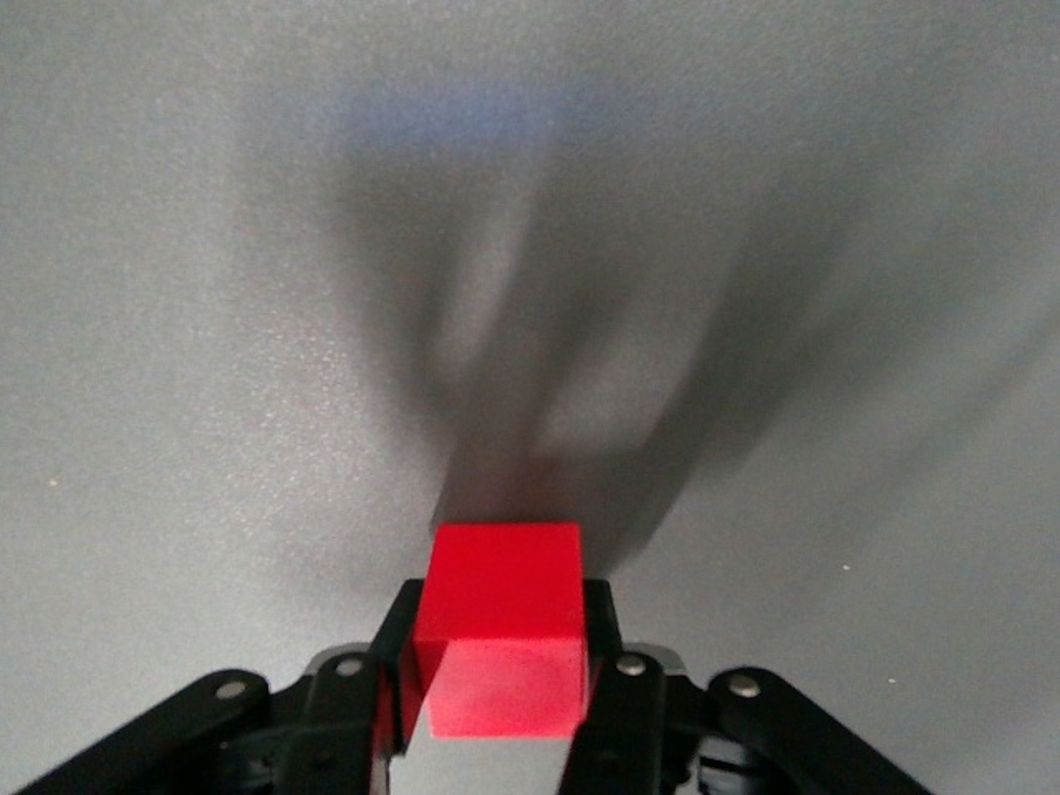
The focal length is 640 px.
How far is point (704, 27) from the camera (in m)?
0.105
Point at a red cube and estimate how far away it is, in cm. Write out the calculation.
Position in the image: (499, 638)
Edge pixels: (500, 525), (500, 737)
Size in pixels = 737 − 525 = 212 px
Physical size ≈ 4.5 cm
Distance = focal length × physical size ÷ size in pixels = 640 × 4.5 ÷ 212 = 13.6 cm
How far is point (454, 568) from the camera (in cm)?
14.2
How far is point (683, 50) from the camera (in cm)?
10.7
